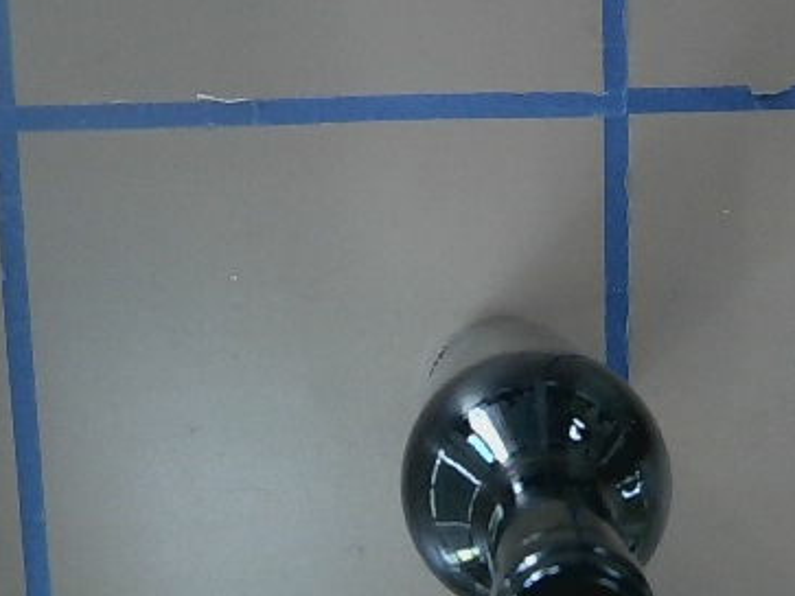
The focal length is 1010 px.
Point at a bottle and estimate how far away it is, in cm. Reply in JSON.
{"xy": [535, 472], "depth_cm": 23.6}
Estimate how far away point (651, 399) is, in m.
0.42
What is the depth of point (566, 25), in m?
0.40
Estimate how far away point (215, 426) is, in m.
0.41
